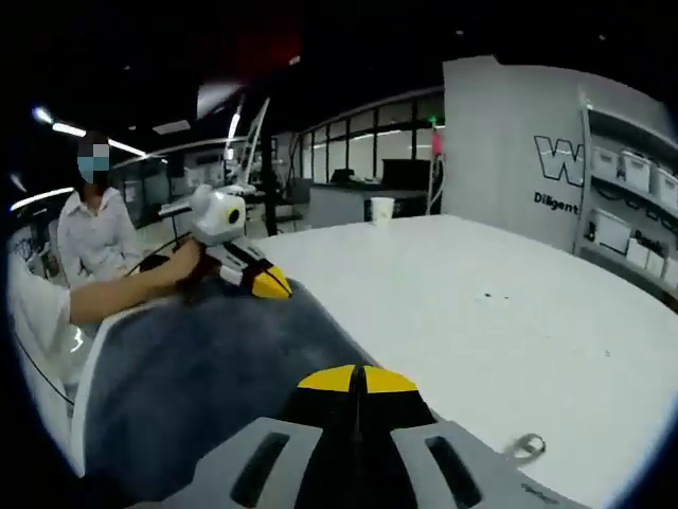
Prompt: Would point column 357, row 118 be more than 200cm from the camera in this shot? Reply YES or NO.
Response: YES

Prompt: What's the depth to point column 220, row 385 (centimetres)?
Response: 14.7cm

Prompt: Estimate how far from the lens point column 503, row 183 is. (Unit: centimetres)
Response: 191.6cm

